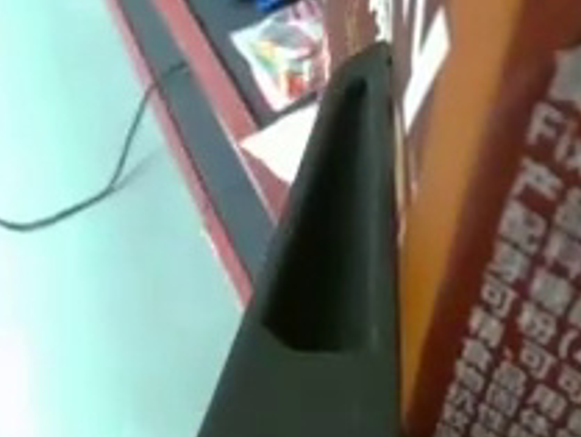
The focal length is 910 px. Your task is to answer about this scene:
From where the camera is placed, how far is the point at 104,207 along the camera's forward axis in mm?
1565

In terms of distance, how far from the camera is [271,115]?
0.852 meters

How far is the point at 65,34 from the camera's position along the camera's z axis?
1945mm

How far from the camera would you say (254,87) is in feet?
2.884

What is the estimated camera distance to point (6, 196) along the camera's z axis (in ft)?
5.406

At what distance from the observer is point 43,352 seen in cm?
139.6

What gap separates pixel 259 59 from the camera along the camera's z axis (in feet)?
2.939

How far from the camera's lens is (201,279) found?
1.409m

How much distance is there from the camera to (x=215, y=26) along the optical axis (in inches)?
37.90
